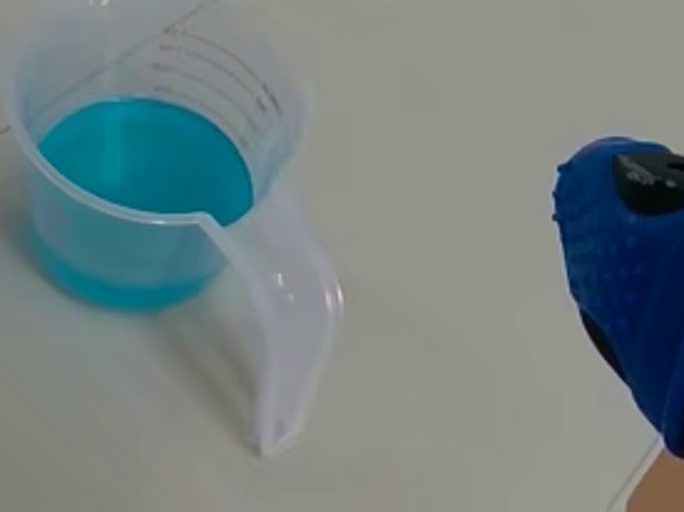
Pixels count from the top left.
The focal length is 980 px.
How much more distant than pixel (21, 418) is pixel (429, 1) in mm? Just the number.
139
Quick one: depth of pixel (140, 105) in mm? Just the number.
338
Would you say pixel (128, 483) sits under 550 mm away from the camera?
yes
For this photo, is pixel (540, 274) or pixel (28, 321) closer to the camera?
pixel (28, 321)
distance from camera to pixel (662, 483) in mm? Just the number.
359
